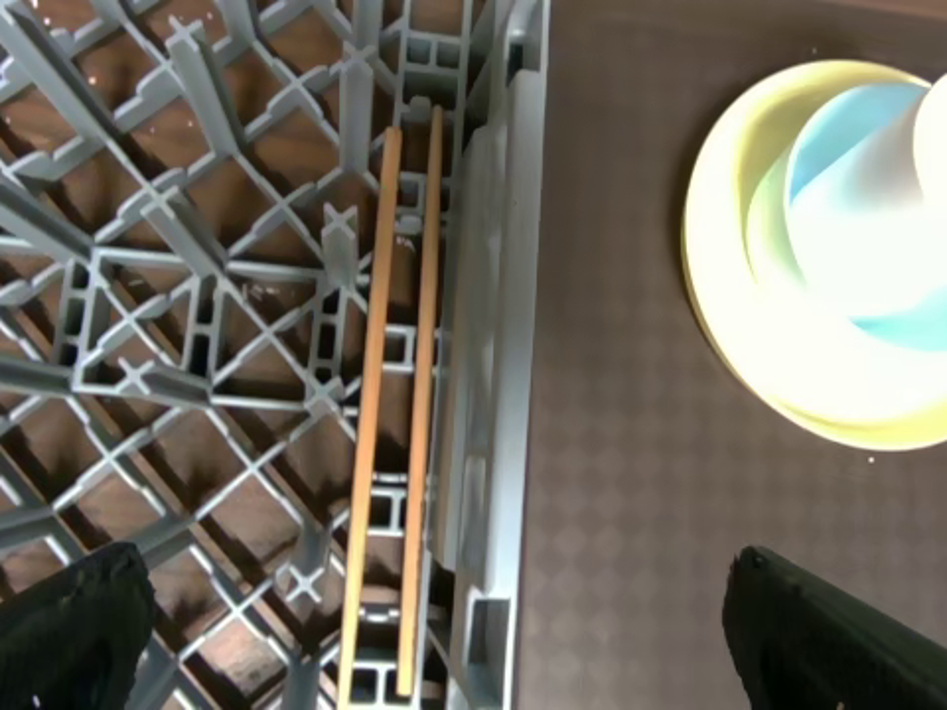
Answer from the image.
the chopsticks seen at (371,395) fingertip range (meters) ... 0.167
